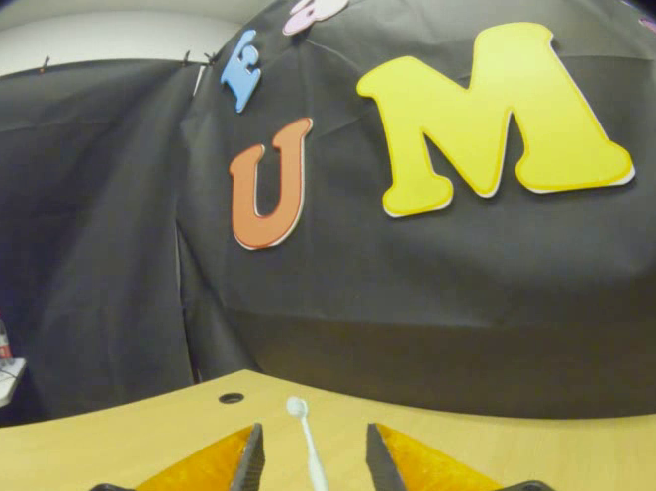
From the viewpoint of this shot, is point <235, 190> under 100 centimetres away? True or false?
true

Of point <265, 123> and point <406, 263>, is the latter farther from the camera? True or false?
false

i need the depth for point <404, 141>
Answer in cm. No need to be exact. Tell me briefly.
From where the picture was taken, point <404, 141> is about 49 centimetres away.

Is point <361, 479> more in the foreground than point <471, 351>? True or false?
true

